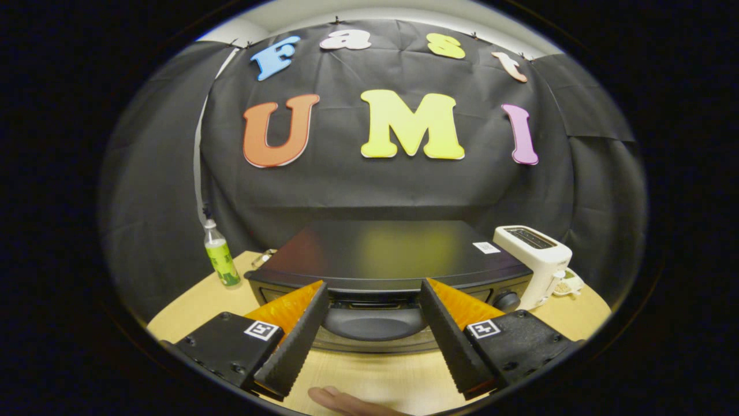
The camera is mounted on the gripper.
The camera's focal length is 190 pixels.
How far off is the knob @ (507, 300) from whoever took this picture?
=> 0.156 m.
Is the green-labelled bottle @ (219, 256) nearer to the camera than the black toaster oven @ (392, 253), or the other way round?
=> The black toaster oven.
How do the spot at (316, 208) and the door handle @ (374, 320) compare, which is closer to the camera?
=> The door handle @ (374, 320).
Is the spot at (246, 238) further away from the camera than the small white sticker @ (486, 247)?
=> Yes.
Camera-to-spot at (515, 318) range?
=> 0.062 m.
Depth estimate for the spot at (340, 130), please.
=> 0.554 m.
